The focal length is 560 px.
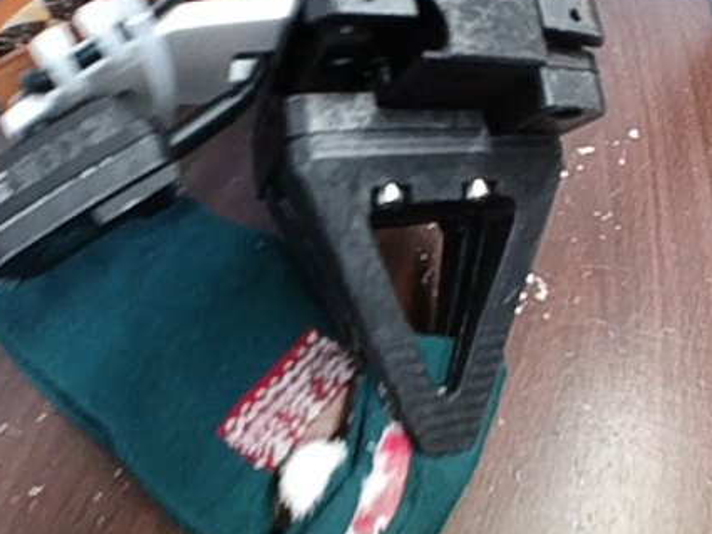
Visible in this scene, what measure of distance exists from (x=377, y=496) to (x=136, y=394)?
7.6 centimetres

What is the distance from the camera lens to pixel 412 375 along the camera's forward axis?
0.402 feet

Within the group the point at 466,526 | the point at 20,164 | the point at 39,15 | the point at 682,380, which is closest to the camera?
the point at 20,164

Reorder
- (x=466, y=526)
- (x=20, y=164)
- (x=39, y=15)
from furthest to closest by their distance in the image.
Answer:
(x=39, y=15), (x=466, y=526), (x=20, y=164)

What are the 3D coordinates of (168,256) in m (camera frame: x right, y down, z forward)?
(-0.063, -0.004, 0.183)

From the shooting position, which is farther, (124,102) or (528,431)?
(528,431)

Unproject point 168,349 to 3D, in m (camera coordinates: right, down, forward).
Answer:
(-0.055, 0.024, 0.159)

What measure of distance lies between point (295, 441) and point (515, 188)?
0.081m

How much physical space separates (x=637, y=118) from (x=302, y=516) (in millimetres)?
235

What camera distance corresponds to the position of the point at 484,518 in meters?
0.138

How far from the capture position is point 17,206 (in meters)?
0.102

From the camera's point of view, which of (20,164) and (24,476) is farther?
(24,476)

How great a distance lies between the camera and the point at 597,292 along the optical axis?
0.599 feet

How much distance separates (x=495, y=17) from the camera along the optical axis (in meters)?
0.096

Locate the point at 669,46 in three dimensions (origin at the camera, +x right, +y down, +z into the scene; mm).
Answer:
(194, -137, 294)

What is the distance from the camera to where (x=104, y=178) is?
0.353ft

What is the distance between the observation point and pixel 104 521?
0.136 meters

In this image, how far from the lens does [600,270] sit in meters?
0.188

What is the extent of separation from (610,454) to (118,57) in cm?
16.3

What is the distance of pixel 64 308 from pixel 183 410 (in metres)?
0.064

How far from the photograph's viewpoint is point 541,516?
137 mm

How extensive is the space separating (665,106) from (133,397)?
27.5cm
